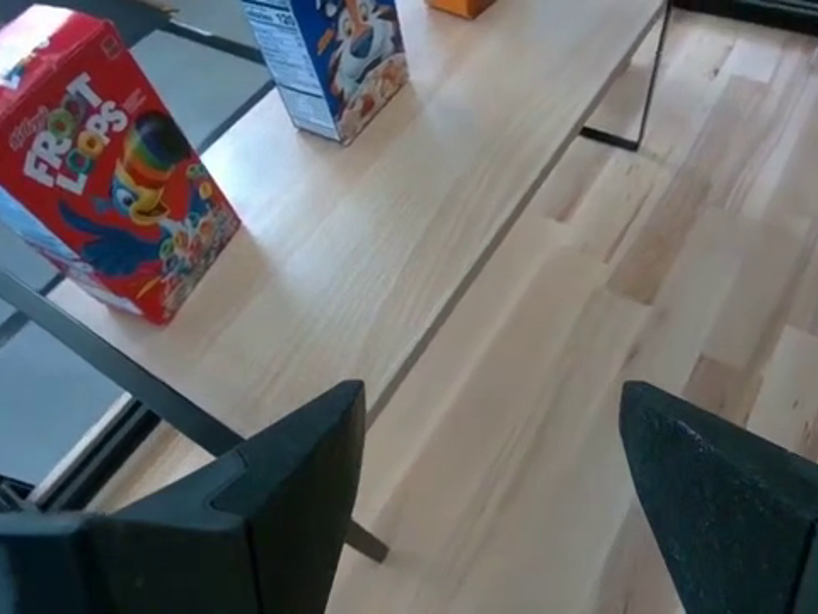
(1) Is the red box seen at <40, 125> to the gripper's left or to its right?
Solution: Left!
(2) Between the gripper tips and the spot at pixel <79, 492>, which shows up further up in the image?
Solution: The gripper tips are further up in the image.
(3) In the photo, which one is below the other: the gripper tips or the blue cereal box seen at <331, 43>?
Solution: The gripper tips appear below the blue cereal box seen at <331, 43> in the photo.
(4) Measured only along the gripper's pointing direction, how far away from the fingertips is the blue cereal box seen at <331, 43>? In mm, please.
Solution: Still 217 millimeters.
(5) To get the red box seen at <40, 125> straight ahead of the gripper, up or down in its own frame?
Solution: You'd move up.
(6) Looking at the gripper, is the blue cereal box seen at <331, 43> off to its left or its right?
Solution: The answer is left.
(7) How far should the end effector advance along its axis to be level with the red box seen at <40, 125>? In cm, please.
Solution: 10.9 centimeters.
